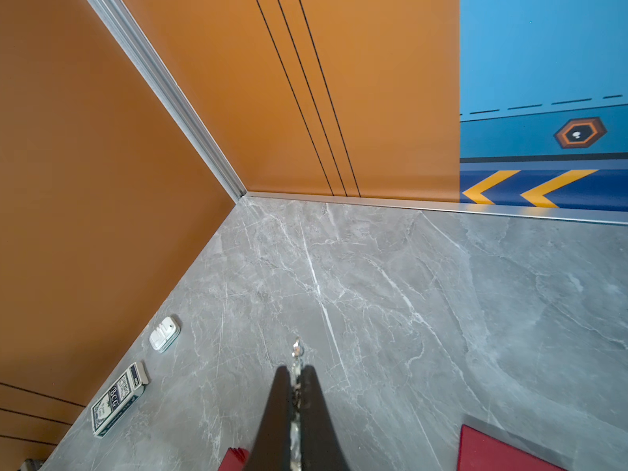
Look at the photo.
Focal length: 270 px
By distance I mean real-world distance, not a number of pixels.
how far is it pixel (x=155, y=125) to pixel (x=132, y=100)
Around 6.5cm.
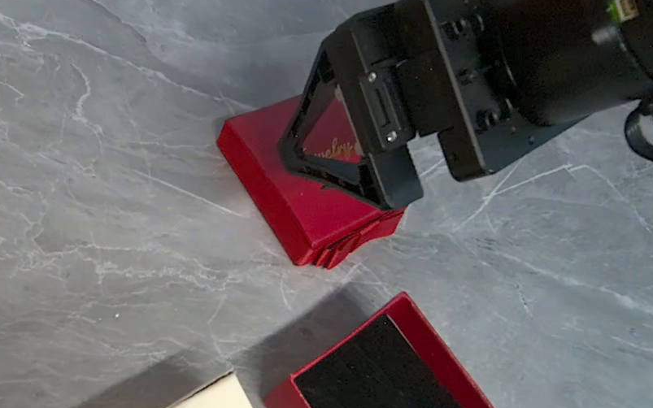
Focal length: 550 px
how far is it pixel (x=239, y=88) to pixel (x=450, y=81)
Around 18.1cm.
